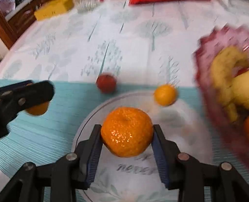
Operator: Is the spot at column 15, row 114 farther from the camera than the dish located at column 219, row 129, or is it the other way around? Answer in a sentence.
Robot: The dish located at column 219, row 129 is farther.
Operator: How much distance separates the camera from the mandarin located at column 127, row 131? Round it. Tell me briefly.
Robot: About 4 inches from the camera.
Operator: Find the distance between the spot at column 77, row 46 and the camera. Round it. Tell me briefly.
Robot: Roughly 14 inches from the viewpoint.
Operator: What is the direct line distance between the dish located at column 219, row 129 and the red fruit located at column 105, row 83? Round it. Tell me briefly.
Robot: Looks like 7 inches.
Operator: What depth does the camera see the red fruit located at column 105, row 83 at? Round it. Tell me briefly.
Robot: Maybe 9 inches.
Operator: Say the depth of the spot at column 22, row 22. Round it. Tell me briefly.
Robot: Somewhere near 42 inches.
Operator: Work out how far the spot at column 113, row 97 is from the camera's viewpoint. Round it. Answer in a sentence.
Robot: It's about 10 inches away.
